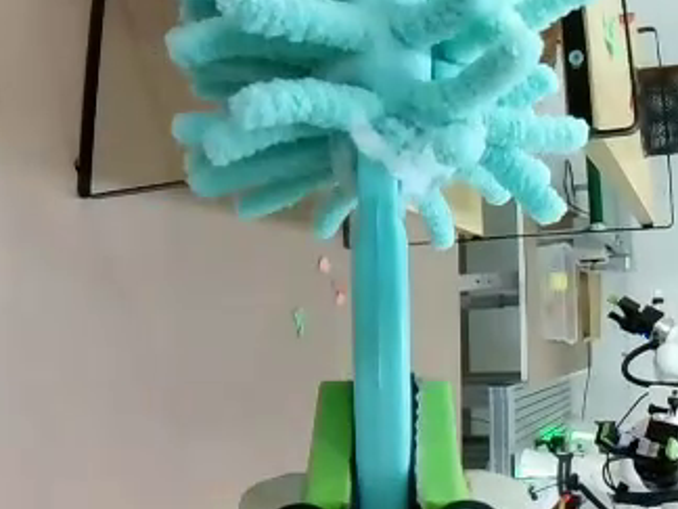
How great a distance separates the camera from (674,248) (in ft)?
12.239

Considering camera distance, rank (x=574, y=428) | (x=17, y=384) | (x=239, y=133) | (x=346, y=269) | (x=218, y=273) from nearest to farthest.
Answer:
(x=239, y=133) → (x=17, y=384) → (x=218, y=273) → (x=346, y=269) → (x=574, y=428)

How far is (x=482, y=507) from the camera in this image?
10.7 centimetres

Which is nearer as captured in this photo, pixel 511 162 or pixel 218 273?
pixel 511 162

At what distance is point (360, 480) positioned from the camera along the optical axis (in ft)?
0.393

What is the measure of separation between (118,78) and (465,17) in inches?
18.67

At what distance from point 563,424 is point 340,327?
7.920 feet

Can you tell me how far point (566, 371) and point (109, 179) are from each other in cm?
232.5

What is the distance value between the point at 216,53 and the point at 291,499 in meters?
0.074

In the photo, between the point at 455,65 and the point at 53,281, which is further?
the point at 53,281

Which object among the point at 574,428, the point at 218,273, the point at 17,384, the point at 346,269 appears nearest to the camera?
the point at 17,384

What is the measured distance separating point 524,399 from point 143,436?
1992 mm

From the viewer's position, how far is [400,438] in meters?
0.120

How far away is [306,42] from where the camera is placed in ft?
0.394

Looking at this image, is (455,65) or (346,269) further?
(346,269)

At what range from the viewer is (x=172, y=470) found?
0.554 m

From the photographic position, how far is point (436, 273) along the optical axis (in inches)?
44.80

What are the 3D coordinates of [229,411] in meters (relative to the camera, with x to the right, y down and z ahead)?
(-0.094, 0.133, 0.628)

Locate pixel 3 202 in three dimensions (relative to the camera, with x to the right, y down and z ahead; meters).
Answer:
(-0.212, -0.033, 0.445)

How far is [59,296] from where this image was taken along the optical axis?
484mm

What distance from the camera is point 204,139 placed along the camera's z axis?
12.3 cm

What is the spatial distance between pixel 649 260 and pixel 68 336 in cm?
378.4

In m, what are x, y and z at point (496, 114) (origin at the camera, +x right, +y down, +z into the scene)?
(0.028, -0.025, 0.131)
